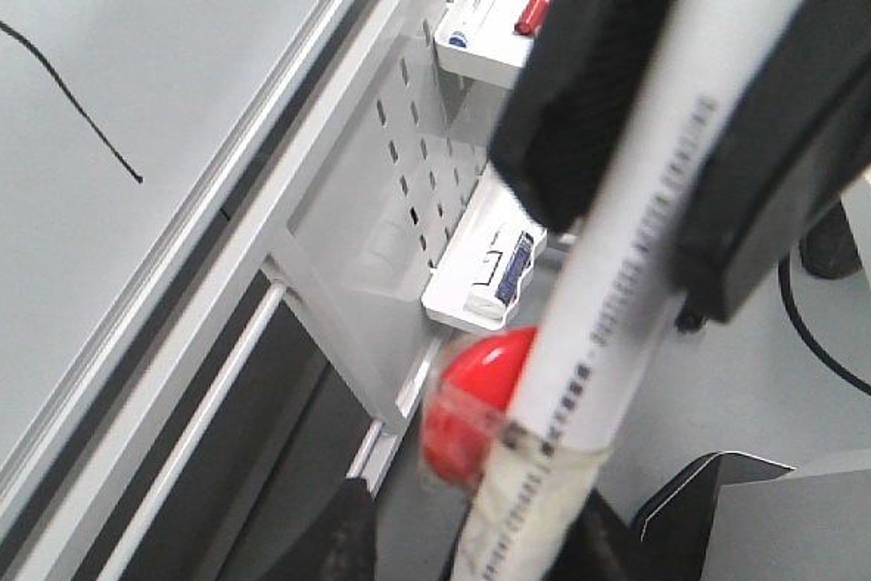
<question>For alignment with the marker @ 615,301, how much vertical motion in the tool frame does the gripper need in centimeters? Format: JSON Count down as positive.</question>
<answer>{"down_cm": -5}</answer>
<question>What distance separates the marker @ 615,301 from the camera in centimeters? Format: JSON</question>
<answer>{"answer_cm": 8}</answer>
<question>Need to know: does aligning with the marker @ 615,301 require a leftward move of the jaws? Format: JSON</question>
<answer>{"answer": false}</answer>
